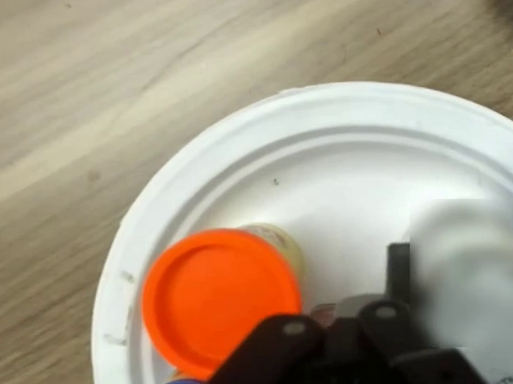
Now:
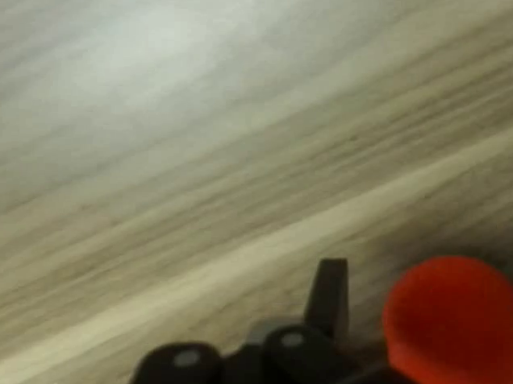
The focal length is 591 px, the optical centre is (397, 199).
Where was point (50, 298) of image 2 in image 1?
[126, 63]
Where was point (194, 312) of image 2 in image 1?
[259, 70]
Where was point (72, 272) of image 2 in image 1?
[150, 36]
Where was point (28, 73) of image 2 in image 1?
out of view
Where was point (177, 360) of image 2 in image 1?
on the gripper
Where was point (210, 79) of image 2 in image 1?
out of view
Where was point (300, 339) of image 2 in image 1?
on the gripper
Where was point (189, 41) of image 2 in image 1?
out of view
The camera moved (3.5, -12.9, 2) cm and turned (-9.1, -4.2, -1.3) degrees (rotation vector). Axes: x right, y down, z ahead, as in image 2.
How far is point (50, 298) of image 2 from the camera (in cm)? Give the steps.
Match in image 1: (126, 63)
Lens distortion: small
Without the rotation = (126, 63) rotated by (9.1, 4.2, 1.3) degrees = (169, -40)
Shift in y = -40 - 298 = -338 px
Pixels from centre = -40 - 199 = -239 px
Depth = (focal length * move down - pixels from centre * move ahead) / shift = (591 * (-12.9) - (-239) * 2) / (-338) = (-7623.9 - (-478)) / (-338) = -7145.9 / (-338) = 21.1 cm
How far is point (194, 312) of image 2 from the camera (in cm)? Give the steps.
Match in image 1: (259, 70)
Lens distortion: small
Without the rotation = (259, 70) rotated by (9.1, 4.2, 1.3) degrees = (303, -33)
Shift in y = -33 - 312 = -345 px
Pixels from centre = -33 - 199 = -232 px
Depth = (focal length * move down - pixels from centre * move ahead) / shift = (591 * (-12.9) - (-232) * 2) / (-345) = (-7623.9 - (-464)) / (-345) = -7159.9 / (-345) = 20.8 cm
